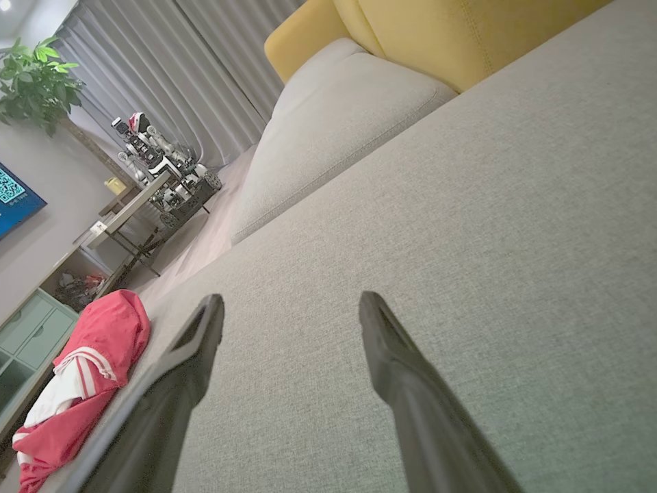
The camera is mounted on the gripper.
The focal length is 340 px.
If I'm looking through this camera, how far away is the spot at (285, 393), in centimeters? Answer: Looks like 24.4 cm.
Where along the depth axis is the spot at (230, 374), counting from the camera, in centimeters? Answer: 29.1 cm from the camera.
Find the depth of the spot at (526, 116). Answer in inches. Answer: About 12.5 in.
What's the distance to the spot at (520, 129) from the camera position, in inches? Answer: 12.1 in from the camera.
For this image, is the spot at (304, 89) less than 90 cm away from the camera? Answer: no
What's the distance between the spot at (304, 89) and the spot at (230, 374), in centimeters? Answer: Roughly 138.9 cm in a straight line.
